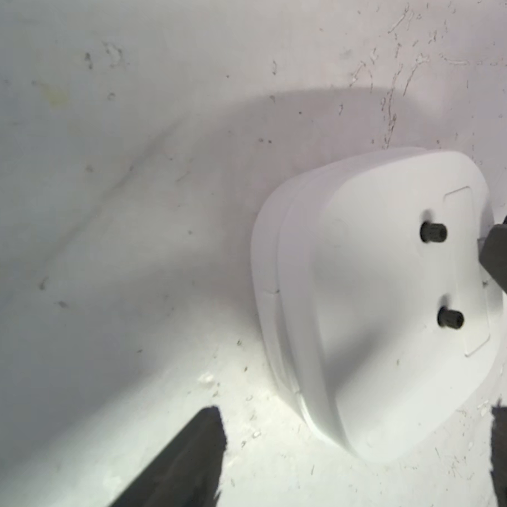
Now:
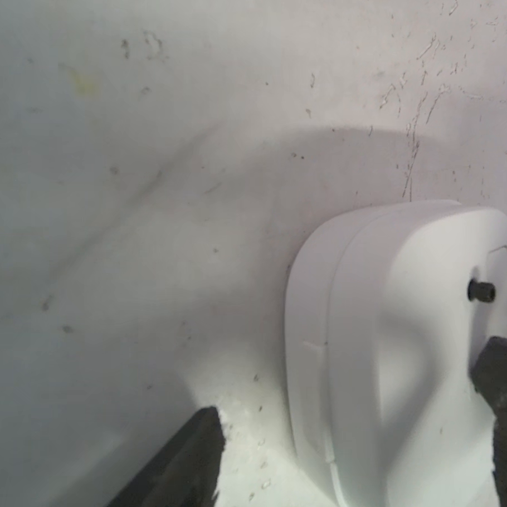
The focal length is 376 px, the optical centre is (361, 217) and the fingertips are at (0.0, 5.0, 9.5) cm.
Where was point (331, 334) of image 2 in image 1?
[280, 283]
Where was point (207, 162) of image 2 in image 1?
[174, 154]
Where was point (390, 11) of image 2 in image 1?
out of view
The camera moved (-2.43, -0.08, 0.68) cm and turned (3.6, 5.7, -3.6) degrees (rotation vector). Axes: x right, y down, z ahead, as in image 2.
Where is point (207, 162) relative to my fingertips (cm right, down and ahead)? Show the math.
Same point in image 1: (174, 154)
Lens distortion: small
Corrected for the turn = (174, 154) rotated by (-3.6, -5.7, 3.6) degrees = (131, 162)
Shift in x = 131 - 207 = -76 px
Pixels from centre = 131 - 361 = -230 px
Depth = (focal length × move right - pixels from centre × move ahead) / shift = (376 × (-2.43) - (-230) × 0.68) / (-76) = (-913.68 - (-156.4)) / (-76) = -757.28 / (-76) = 10.0 cm
Right of the camera = (x - centre x) × depth / focal length = (207 - 361) × 10.0 / 376 = -4.1 cm
Down from the camera = (y - centre y) × depth / focal length = (162 - 217) × 10.0 / 376 = -1.5 cm
Offset = (right, down, depth) - fingertips = (-4.1, -1.5, 10.0) - (0.0, 5.0, 9.5) = (-4.1, -6.5, 0.5) cm
Between the fingers? no
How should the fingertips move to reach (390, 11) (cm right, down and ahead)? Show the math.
Same point in image 1: out of view, so can't triangulate
Depth by eye ≈ 14.9 cm
Right of the camera ≈ 1.1 cm
Down from the camera ≈ -7.6 cm
Offset = (right, down, depth) - fingertips = (1.1, -7.6, 14.9) - (0.0, 5.0, 9.5) = (1.1, -12.6, 5.4) cm
Between the fingers? no
